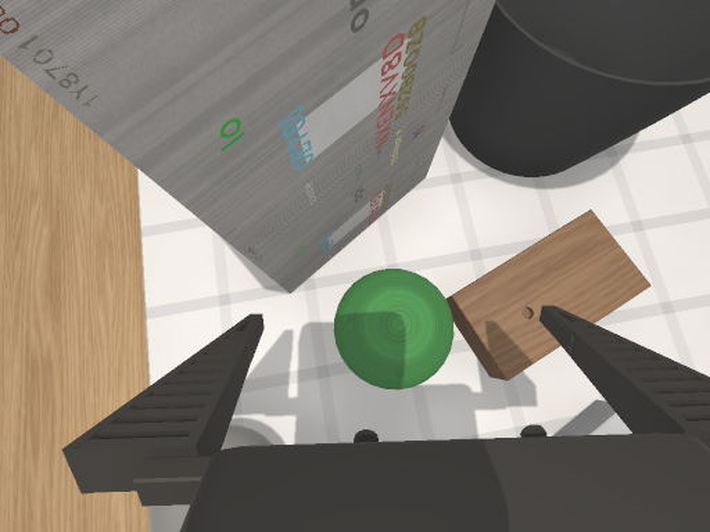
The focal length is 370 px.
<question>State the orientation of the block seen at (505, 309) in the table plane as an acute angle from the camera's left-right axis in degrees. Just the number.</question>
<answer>31</answer>
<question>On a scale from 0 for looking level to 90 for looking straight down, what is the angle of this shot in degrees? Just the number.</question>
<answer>77</answer>
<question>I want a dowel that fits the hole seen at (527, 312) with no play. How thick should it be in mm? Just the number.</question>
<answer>7</answer>
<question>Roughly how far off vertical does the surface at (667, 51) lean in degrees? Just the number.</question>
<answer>9</answer>
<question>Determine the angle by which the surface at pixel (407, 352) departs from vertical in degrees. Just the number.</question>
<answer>65</answer>
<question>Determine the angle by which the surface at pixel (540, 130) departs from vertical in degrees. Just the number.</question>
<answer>8</answer>
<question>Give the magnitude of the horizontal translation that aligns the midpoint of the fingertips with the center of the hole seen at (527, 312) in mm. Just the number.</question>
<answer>81</answer>
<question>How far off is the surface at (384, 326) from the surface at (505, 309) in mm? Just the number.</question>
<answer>82</answer>
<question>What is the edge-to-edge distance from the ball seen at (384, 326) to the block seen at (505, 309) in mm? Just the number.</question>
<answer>6</answer>
